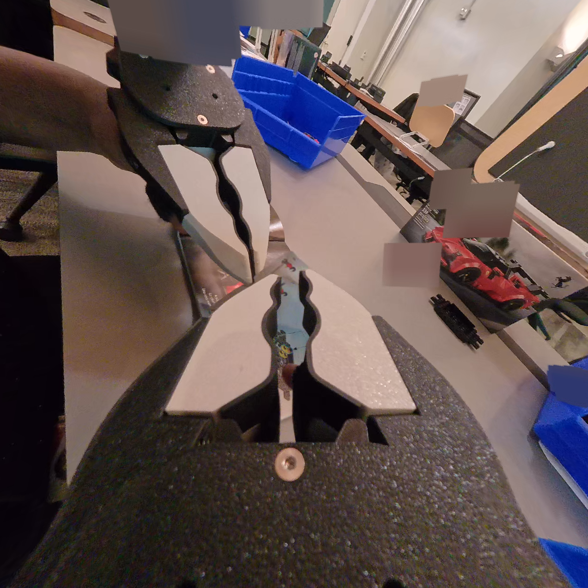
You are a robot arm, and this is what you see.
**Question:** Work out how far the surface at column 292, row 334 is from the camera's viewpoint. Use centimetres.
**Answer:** 23.2 cm.

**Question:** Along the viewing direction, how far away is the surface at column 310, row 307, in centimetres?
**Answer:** 10.1 cm.

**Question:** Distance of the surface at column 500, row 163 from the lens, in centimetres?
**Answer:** 47.8 cm.

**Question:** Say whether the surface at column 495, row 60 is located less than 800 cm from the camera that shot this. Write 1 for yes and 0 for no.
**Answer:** 1

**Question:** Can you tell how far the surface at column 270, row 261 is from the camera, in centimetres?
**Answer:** 28.3 cm.

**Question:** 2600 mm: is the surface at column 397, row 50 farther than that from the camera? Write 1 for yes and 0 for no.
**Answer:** 1

